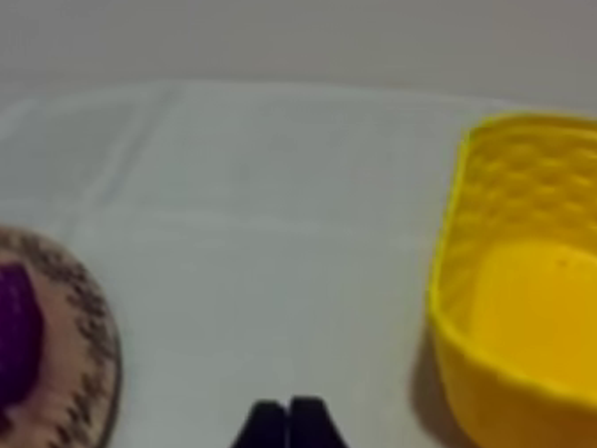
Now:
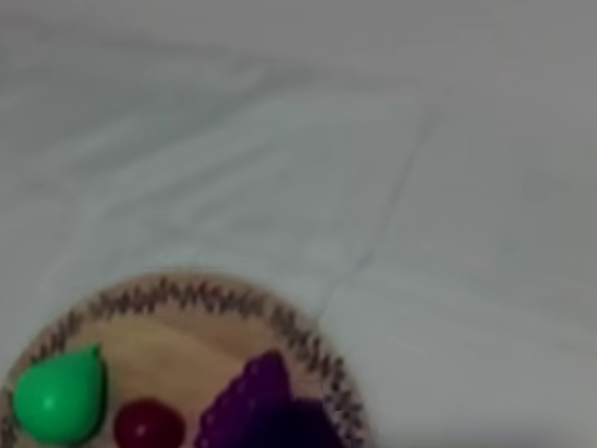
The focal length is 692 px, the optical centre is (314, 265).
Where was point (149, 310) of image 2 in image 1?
out of view
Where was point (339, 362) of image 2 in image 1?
[79, 267]
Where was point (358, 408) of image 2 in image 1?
[99, 300]
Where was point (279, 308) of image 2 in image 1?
[23, 238]
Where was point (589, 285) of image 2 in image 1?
[319, 184]
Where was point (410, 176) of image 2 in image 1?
[144, 135]
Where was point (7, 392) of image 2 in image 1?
out of view
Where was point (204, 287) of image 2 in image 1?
out of view
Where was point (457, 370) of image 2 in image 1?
[197, 263]
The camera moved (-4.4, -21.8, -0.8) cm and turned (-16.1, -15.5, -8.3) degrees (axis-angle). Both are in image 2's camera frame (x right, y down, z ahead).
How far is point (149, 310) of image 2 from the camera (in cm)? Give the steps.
Same point in image 1: out of view, so can't triangulate
Depth ≈ 53.8 cm
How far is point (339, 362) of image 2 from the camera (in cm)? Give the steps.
Same point in image 1: (79, 267)
Lens distortion: too large to triangulate
Depth ≈ 48.9 cm
